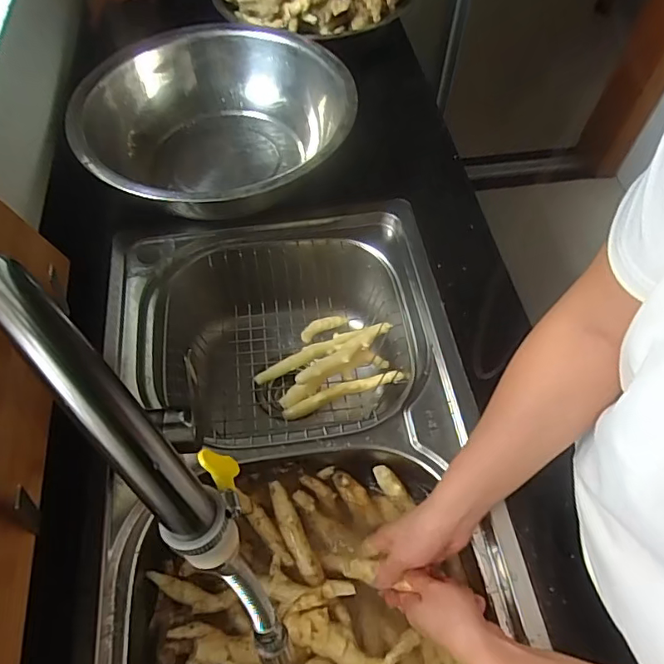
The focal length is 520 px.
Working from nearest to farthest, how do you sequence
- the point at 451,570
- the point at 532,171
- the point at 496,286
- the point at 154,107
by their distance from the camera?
1. the point at 451,570
2. the point at 496,286
3. the point at 154,107
4. the point at 532,171

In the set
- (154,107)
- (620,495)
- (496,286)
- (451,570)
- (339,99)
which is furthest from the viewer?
(154,107)

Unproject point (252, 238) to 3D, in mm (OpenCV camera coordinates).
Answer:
(-110, -129, 717)

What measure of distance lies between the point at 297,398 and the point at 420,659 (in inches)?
12.44

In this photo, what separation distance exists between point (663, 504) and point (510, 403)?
134mm

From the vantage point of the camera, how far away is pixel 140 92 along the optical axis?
0.771m

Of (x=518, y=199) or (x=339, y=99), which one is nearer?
(x=339, y=99)

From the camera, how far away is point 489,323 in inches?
24.35

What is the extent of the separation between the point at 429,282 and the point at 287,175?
220 millimetres

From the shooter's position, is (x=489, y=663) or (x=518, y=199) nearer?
(x=489, y=663)

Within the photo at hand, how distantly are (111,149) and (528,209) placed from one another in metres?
1.612

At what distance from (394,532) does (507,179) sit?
1.643 meters

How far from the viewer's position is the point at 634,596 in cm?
36.0

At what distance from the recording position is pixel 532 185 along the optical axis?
190.1 centimetres

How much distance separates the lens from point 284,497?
55.3 centimetres

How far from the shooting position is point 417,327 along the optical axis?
0.645m

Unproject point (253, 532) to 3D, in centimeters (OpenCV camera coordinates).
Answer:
(-8.5, 21.9, 56.1)

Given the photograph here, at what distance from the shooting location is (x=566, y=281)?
213.2 centimetres

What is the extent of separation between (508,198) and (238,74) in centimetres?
132.1

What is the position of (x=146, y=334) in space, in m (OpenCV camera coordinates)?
(-0.233, 0.003, 0.647)

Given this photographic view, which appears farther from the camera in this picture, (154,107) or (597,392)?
(154,107)

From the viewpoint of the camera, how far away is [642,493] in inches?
13.02

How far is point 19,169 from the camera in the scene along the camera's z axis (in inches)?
32.35
